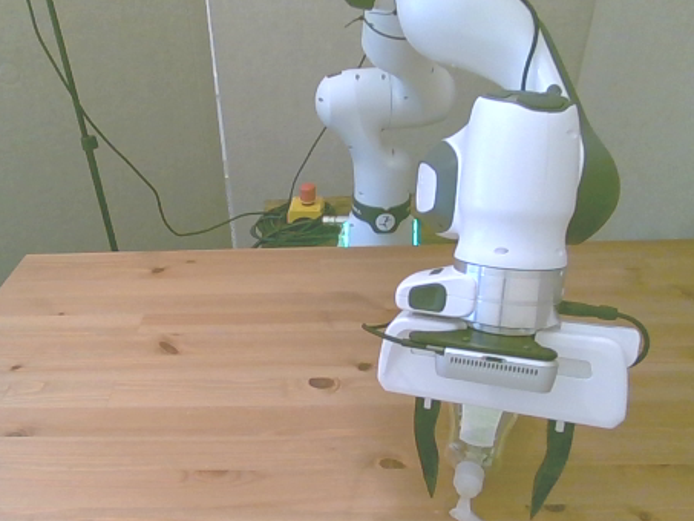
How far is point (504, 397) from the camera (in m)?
0.495
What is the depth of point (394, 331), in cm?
51.4
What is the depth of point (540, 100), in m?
0.434
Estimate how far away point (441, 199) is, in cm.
50.3
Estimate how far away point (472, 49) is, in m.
0.617
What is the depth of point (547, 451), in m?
0.498
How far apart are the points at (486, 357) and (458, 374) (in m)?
0.027
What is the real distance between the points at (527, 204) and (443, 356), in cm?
14.5
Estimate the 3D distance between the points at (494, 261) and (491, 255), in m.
0.005
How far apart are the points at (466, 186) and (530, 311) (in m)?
0.107
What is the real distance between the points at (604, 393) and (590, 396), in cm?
1.0
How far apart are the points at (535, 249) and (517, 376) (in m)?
0.109
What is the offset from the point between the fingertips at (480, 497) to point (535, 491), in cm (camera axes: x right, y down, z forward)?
3.7, -1.6, -3.2
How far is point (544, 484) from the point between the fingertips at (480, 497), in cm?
6.0
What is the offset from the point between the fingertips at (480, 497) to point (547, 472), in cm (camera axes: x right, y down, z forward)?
4.4, -3.4, -3.9
